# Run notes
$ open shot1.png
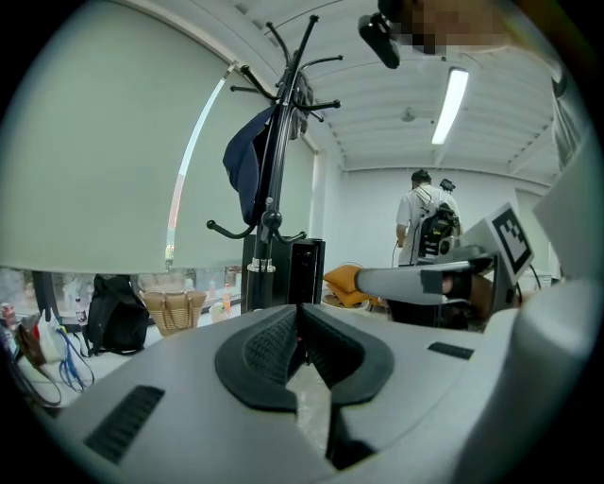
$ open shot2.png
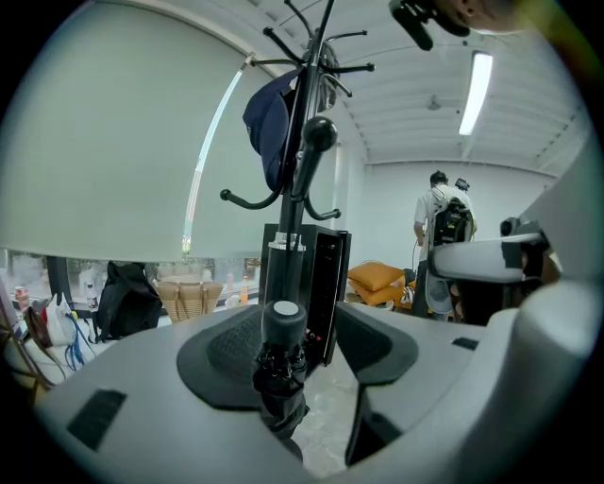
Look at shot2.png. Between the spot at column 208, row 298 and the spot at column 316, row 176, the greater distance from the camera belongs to the spot at column 316, row 176.
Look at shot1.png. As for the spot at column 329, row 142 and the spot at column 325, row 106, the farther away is the spot at column 329, row 142.
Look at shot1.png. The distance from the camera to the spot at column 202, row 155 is 0.8m.
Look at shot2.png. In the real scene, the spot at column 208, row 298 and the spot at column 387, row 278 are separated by 1.3m, point to point.
